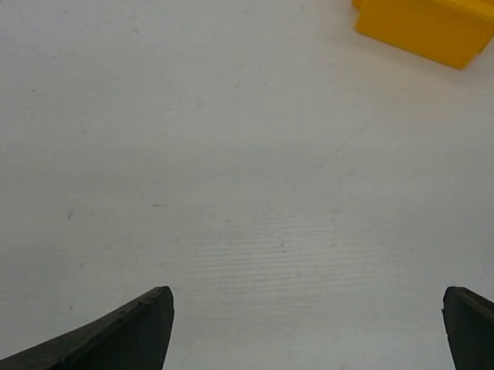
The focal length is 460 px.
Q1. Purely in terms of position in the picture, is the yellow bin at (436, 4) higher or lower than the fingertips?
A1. Higher.

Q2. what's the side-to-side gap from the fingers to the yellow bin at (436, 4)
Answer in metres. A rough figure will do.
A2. 0.09 metres right.

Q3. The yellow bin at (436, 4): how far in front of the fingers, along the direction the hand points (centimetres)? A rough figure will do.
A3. 26 centimetres.

